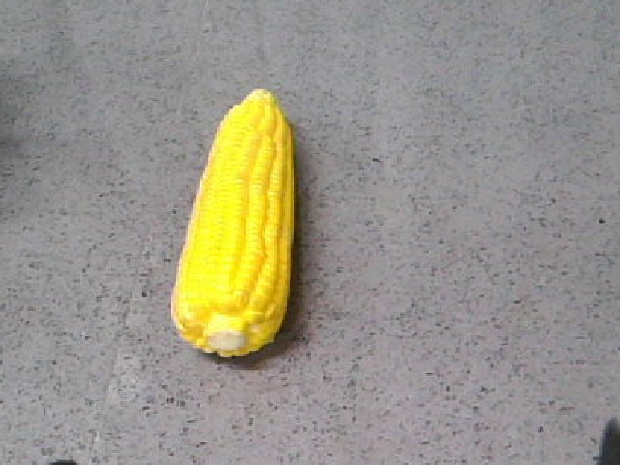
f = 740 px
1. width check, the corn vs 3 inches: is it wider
nope
